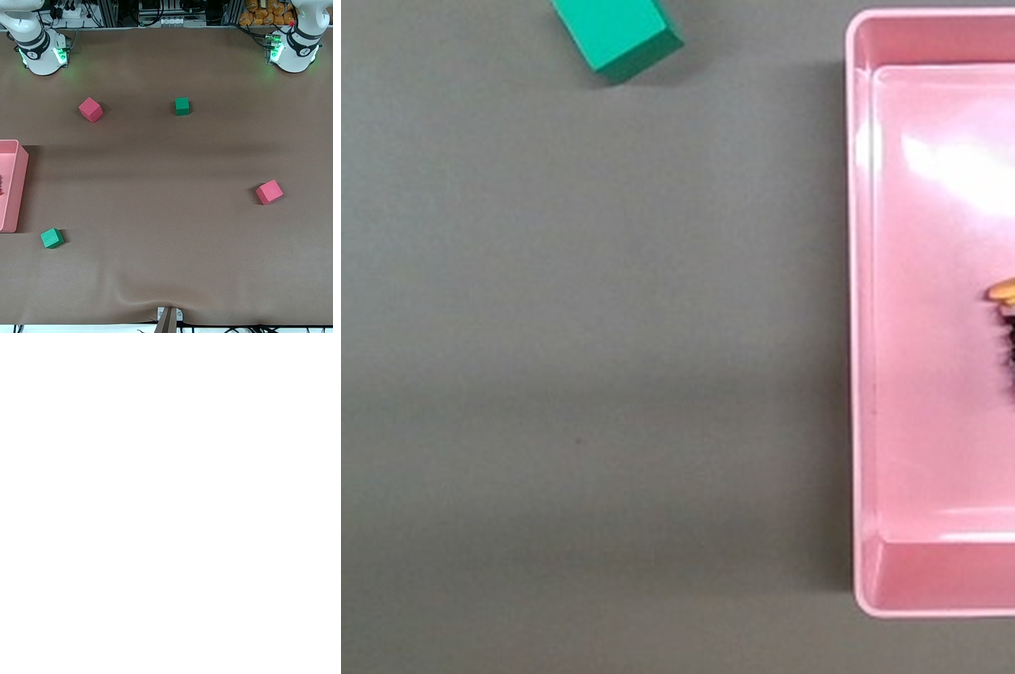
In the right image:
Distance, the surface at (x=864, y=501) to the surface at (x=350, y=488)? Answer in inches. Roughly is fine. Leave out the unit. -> 14
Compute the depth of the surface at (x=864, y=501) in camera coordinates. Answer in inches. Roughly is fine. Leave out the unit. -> 22
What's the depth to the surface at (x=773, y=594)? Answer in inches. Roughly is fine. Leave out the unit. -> 25
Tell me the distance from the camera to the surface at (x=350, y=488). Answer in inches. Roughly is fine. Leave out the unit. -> 27
